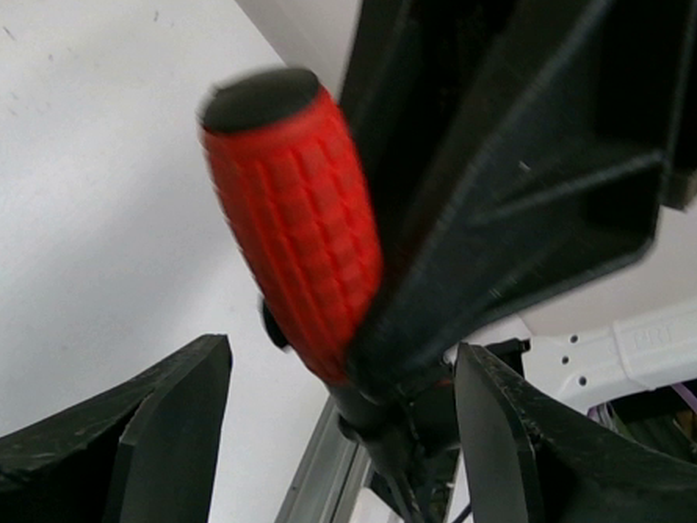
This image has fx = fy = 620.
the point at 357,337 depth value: 0.11 m.
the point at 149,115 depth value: 0.51 m.
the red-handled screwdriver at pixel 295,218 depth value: 0.09 m.
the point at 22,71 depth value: 0.44 m.
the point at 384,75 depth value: 0.12 m.
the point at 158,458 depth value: 0.10 m.
